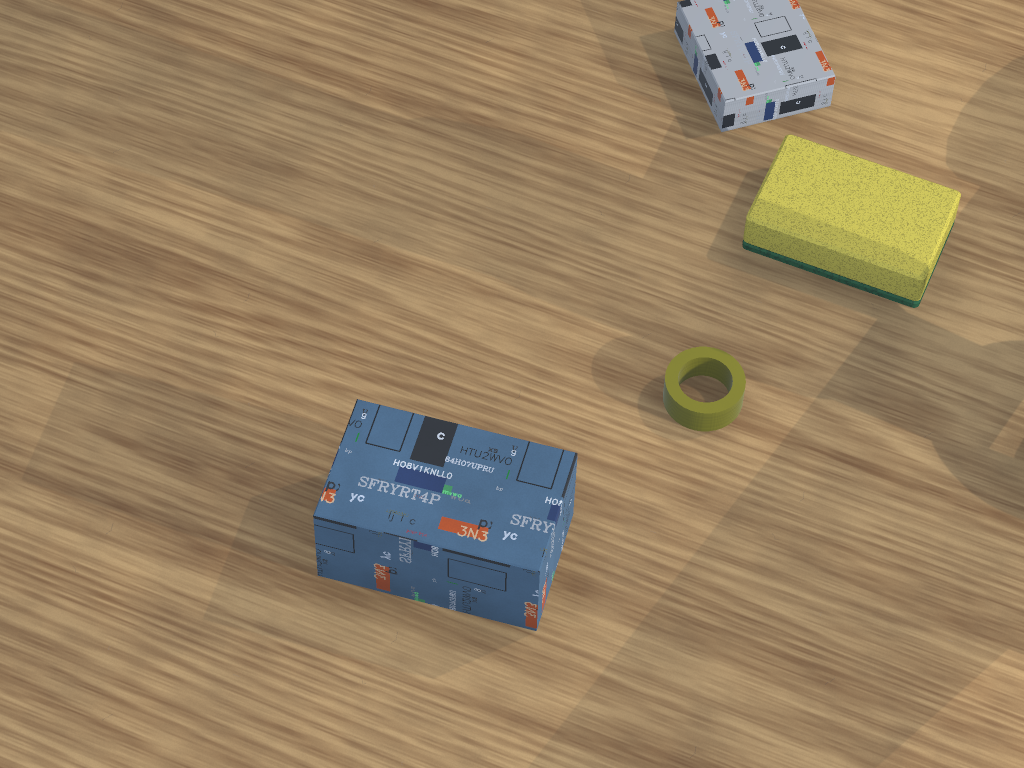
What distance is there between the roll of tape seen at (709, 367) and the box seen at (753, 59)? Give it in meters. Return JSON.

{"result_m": 0.2}

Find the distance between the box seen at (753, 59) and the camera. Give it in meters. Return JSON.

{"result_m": 1.7}

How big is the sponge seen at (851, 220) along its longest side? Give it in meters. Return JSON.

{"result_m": 0.1}

